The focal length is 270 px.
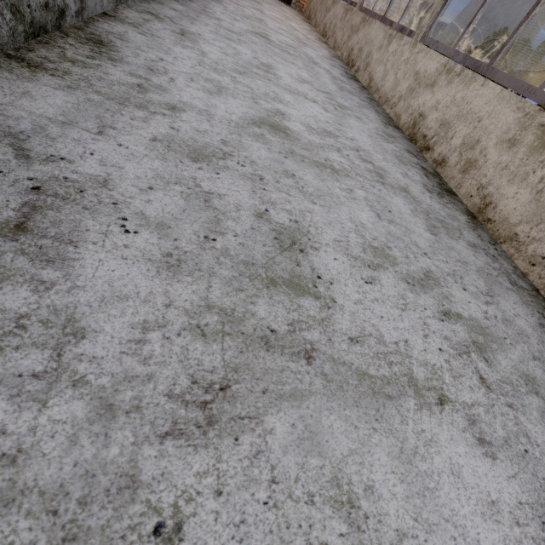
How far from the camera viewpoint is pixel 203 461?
63cm

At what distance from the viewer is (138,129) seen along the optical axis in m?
1.40

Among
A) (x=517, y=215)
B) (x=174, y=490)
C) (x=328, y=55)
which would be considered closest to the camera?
(x=174, y=490)

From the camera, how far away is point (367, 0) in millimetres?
10375

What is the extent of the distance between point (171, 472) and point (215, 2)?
6717mm

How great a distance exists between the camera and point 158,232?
3.34 feet

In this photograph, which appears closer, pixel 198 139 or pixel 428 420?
pixel 428 420

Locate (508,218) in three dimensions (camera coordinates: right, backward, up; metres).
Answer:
(1.88, -2.17, 0.43)

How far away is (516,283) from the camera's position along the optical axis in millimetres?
1835

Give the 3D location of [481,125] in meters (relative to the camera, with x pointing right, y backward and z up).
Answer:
(1.95, -2.54, 1.37)

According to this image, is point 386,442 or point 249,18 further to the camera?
point 249,18

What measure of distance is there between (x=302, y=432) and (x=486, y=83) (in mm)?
3471

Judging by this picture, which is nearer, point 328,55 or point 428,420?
point 428,420

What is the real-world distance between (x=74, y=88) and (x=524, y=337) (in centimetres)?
272

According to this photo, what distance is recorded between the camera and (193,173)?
4.37ft

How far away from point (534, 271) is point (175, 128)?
8.46 feet

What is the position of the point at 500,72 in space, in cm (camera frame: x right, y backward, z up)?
(209, -250, 183)

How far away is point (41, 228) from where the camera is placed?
86 cm

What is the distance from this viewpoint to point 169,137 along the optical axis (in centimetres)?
146

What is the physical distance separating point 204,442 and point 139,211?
831 mm

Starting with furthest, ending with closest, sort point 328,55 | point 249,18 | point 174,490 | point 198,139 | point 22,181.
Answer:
1. point 328,55
2. point 249,18
3. point 198,139
4. point 22,181
5. point 174,490

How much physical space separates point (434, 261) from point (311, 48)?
5845mm

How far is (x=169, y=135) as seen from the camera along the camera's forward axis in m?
1.47
